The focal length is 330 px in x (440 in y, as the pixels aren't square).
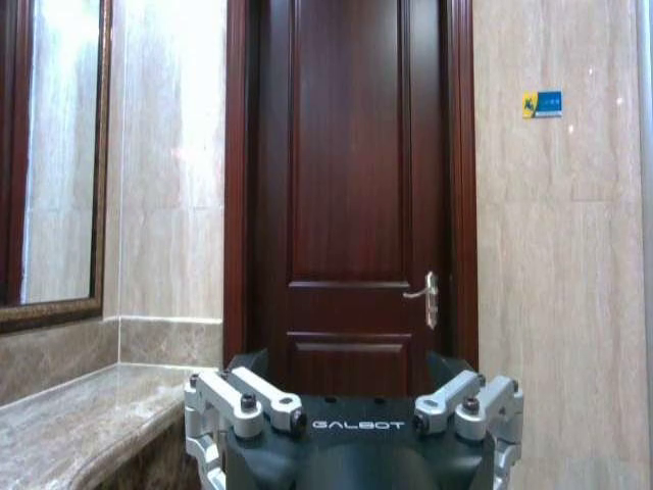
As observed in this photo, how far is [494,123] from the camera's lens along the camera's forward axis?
1.064 meters

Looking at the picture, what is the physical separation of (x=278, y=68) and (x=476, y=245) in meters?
0.842

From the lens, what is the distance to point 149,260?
1.112 meters

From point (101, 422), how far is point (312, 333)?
632mm

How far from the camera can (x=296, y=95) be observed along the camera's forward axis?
1210mm

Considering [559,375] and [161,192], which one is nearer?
[559,375]

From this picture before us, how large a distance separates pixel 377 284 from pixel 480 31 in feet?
2.357

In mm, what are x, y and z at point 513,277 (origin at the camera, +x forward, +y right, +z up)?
(1028, 560, -72)

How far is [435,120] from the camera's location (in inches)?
45.98

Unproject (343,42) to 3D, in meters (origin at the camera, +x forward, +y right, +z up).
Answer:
(1.210, 0.031, 0.566)

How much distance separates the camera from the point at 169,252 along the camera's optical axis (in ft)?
3.643

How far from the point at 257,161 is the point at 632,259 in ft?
4.048

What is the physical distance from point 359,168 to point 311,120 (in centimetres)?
22.1

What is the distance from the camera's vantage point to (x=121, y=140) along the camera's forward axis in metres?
1.163

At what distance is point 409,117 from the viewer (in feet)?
3.864

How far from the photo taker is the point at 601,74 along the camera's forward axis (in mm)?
1050

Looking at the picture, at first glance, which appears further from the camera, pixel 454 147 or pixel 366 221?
pixel 366 221

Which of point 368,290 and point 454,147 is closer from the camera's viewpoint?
point 454,147

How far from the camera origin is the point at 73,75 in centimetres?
116.8

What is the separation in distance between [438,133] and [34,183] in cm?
141.9

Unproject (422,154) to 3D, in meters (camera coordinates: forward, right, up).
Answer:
(1.166, 0.312, 0.245)
